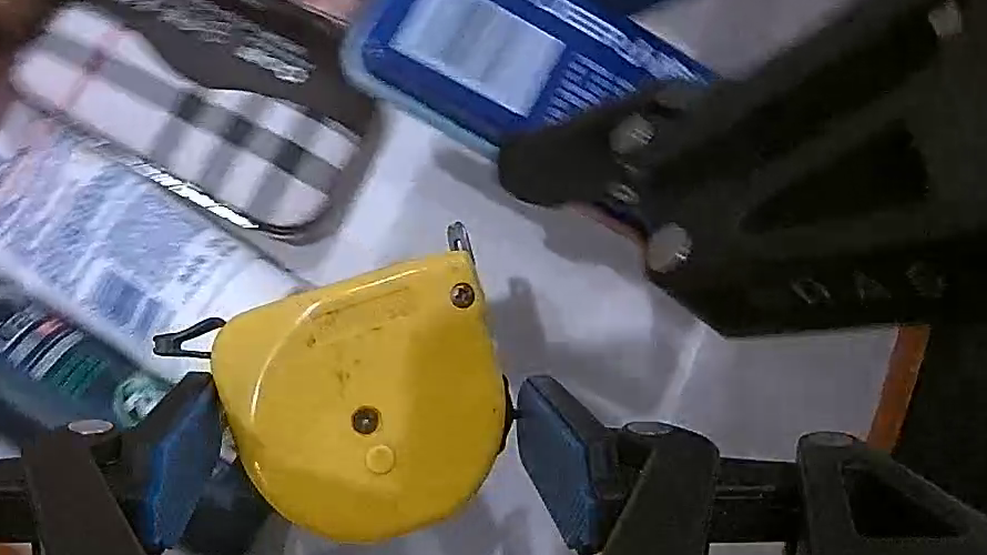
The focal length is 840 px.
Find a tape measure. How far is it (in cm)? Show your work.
Position in the image: (364, 399)
Endpoints: (239, 459), (496, 354)
Apparent size = sqrt((496 - 239)^2 + (459 - 354)^2) = 278 px
Actual size ≈ 4.4 cm
Distance = focal length * actual size / apparent size = 840 * 4.4 / 278 = 13.3 cm
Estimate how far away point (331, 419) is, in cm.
12.7
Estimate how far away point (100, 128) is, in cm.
24.0
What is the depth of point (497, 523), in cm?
22.0
